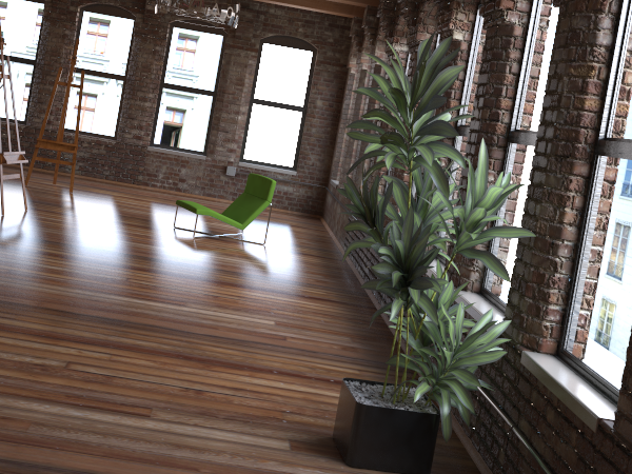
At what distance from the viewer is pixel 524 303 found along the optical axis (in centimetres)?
463

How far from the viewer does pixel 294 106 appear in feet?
49.7

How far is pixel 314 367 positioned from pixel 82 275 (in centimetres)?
246

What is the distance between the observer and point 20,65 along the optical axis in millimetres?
14761

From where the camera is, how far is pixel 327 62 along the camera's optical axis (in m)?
14.9

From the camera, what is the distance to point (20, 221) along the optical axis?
9746mm

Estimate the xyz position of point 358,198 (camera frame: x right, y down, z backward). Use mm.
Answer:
(209, -190, -4608)

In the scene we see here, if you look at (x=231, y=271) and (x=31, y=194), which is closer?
(x=231, y=271)

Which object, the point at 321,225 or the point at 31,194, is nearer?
the point at 31,194

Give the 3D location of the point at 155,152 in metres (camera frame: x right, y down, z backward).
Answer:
(-2.60, -1.36, -14.96)

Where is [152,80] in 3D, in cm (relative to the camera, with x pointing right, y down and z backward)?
(-264, -251, -1479)

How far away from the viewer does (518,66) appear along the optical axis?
5.80 m

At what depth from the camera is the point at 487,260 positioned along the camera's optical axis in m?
4.30

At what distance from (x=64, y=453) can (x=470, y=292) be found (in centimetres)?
283

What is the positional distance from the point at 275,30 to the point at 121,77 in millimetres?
2616

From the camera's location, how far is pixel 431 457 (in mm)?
4629

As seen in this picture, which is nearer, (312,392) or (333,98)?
(312,392)

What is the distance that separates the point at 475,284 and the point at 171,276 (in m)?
3.28

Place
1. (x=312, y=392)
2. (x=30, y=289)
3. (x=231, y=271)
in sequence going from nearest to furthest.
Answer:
(x=312, y=392) < (x=30, y=289) < (x=231, y=271)

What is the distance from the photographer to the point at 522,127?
18.7 ft

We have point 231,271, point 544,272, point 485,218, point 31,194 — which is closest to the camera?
point 485,218

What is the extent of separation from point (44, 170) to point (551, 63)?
11572 mm

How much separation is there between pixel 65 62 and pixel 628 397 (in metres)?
12.9
